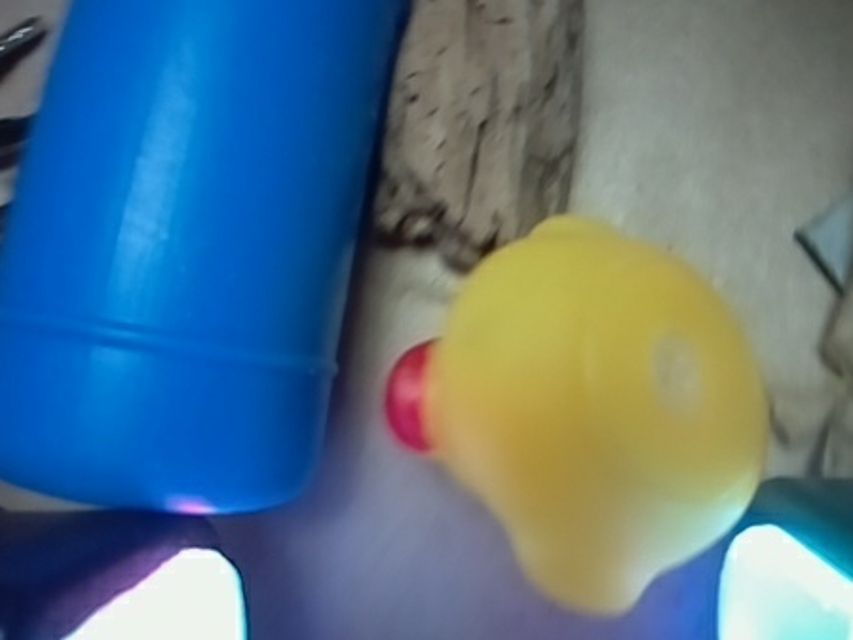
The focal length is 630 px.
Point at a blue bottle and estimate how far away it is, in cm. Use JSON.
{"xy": [151, 371], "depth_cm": 5.2}
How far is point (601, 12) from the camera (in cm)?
7.7
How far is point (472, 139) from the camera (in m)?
0.07
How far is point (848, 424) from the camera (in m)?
0.07
